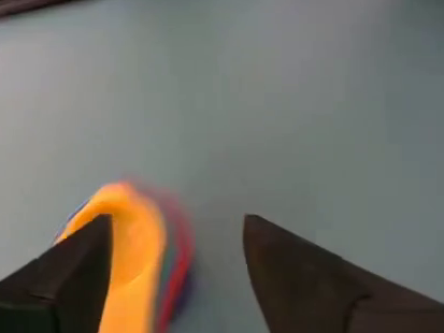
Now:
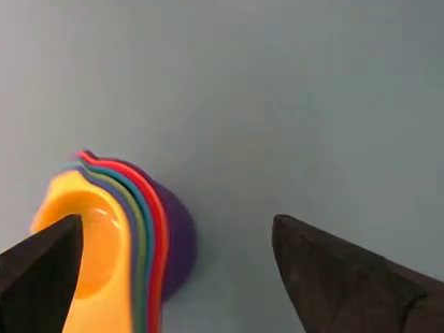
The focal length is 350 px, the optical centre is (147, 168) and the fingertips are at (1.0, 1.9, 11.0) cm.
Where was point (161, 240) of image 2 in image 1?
[186, 254]
